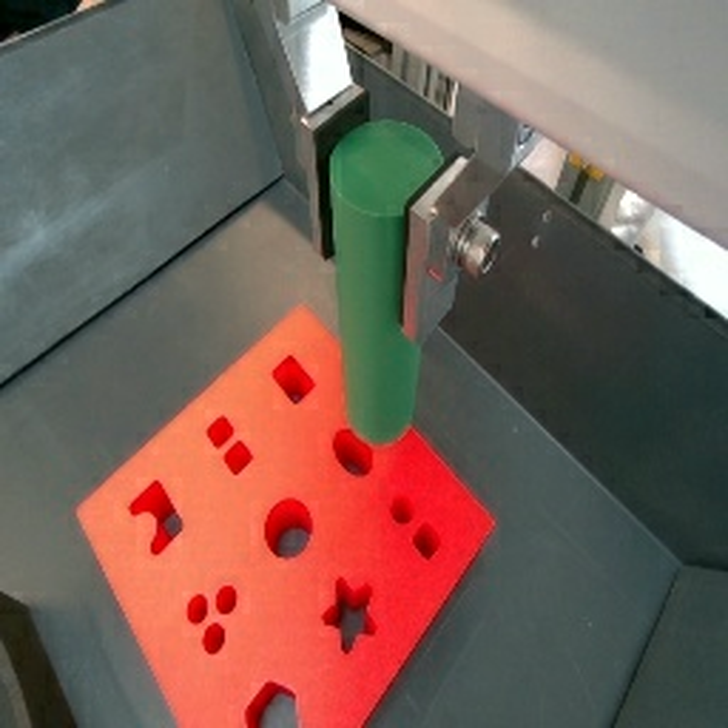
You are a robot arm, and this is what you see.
<question>Is point (652, 513) more in the foreground than point (223, 61)?</question>
<answer>yes</answer>
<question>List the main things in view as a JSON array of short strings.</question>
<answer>["green cylinder", "red board with holes", "metal gripper jaws", "bolt", "grey bin"]</answer>
<question>Tell me how far it is between the peg at (376, 314) and point (482, 553). Spell it out.</question>
<answer>twelve inches</answer>
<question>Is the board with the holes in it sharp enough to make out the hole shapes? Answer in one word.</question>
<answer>Yes</answer>
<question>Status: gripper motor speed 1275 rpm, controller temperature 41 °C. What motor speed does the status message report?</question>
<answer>1275 rpm</answer>
<question>How far away does the peg at (376, 314) sit from the point where this was shot? Spell it out.</question>
<answer>five inches</answer>
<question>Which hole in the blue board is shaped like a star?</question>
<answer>The board is red, not blue; its star-shaped hole is near the lower right.</answer>
<question>Using depth, how far is point (373, 152) from point (223, 61)? Spell it out.</question>
<answer>nineteen inches</answer>
